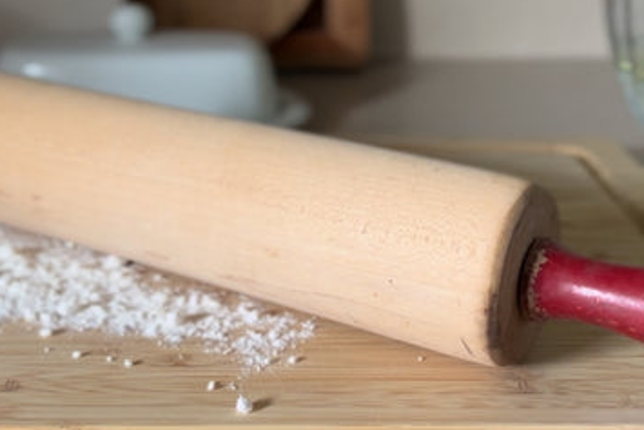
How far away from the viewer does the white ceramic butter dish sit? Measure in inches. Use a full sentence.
In camera coordinates, the white ceramic butter dish has a depth of 53.2 in.
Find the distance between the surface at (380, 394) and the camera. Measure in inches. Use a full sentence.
From where the picture was taken, the surface at (380, 394) is about 37.5 in away.
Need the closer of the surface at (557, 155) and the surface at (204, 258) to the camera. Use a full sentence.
Measured from the camera, the closer of the surface at (557, 155) and the surface at (204, 258) is the surface at (204, 258).
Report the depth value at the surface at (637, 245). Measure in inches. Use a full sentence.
From the lens, the surface at (637, 245) is about 44.0 in away.
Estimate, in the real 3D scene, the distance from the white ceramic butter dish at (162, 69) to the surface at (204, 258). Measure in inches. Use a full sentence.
The 3D distance between the white ceramic butter dish at (162, 69) and the surface at (204, 258) comes to 13.2 in.
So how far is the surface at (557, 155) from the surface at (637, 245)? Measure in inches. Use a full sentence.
The straight-line distance between the surface at (557, 155) and the surface at (637, 245) is 6.6 in.
